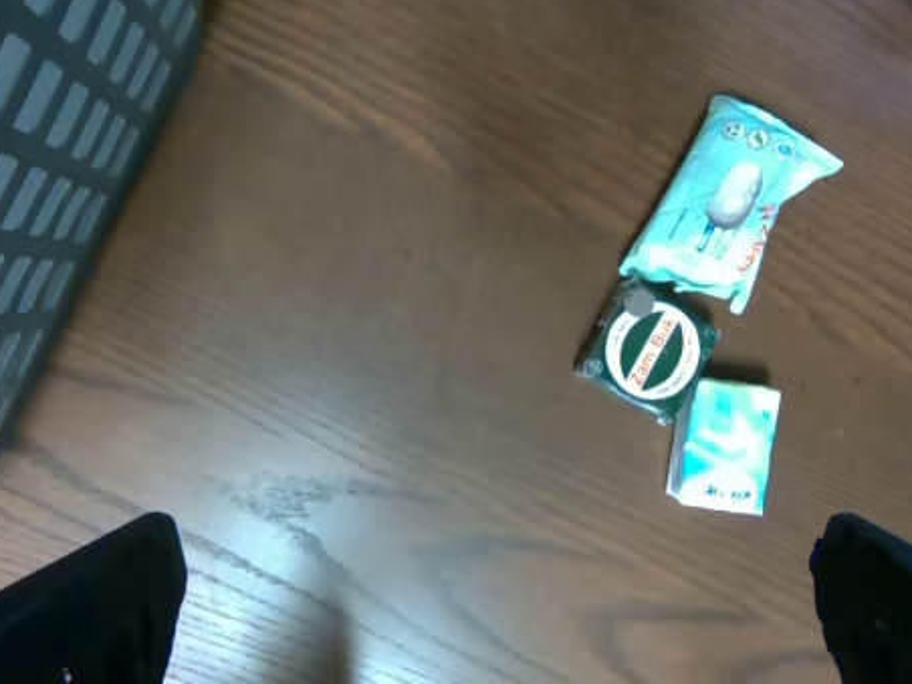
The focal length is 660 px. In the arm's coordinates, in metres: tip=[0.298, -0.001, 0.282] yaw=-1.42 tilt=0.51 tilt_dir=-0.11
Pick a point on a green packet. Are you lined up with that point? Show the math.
Green packet: pixel (646, 350)
Spot straight below the gripper: (419, 397)
Error right in the image ≈ 0.128 m
Error up in the image ≈ 0.030 m
Image right, in the arm's axes = (cos(yaw), sin(yaw)) = (cos(-1.42), sin(-1.42)) = (0.150, -0.989)
Image up, in the arm's axes = (-sin(yaw), cos(yaw)) = (0.989, 0.150)
Move = error right × image right + error up × image up = 0.128 × (0.150, -0.989) + 0.030 × (0.989, 0.150) = (0.049, -0.122) m
New position = tip + move = (0.298, -0.001) + (0.049, -0.122) = (0.347, -0.123) m
Distance to move = √(0.049² + (-0.122)²) = 0.131 m
Lined up (within 0.02 m)? 0.131 ≥ 0.02, so no
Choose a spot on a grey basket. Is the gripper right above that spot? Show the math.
Grey basket: pixel (19, 55)
Spot straight below the gripper: (419, 397)
Error right in the image ≈ -0.139 m
Error up in the image ≈ 0.123 m
Image right, in the arm's axes = (cos(yaw), sin(yaw)) = (cos(-1.42), sin(-1.42)) = (0.150, -0.989)
Image up, in the arm's axes = (-sin(yaw), cos(yaw)) = (0.989, 0.150)
Move = error right × image right + error up × image up = -0.139 × (0.150, -0.989) + 0.123 × (0.989, 0.150) = (0.101, 0.156) m
New position = tip + move = (0.298, -0.001) + (0.101, 0.156) = (0.399, 0.155) m
Distance to move = √(0.101² + 0.156²) = 0.186 m
Lined up (within 0.02 m)? 0.186 ≥ 0.02, so no
